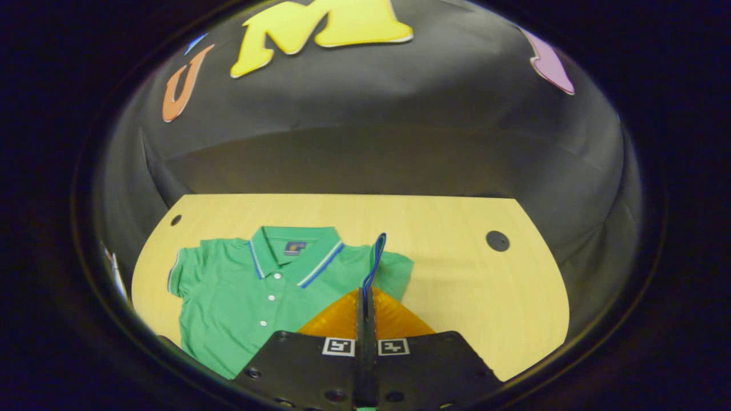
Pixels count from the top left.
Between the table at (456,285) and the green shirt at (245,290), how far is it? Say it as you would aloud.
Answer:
Thirty-three centimetres.
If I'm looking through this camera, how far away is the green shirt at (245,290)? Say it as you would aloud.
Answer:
Twenty-one centimetres.
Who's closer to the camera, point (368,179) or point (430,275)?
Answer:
Point (430,275).
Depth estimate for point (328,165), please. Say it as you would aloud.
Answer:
Thirty-five centimetres.
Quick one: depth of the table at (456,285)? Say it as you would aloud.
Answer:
Twenty-three centimetres.
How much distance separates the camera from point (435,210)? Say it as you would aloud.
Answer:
Thirty-seven centimetres.
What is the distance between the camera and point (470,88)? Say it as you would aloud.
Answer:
Eighteen centimetres.
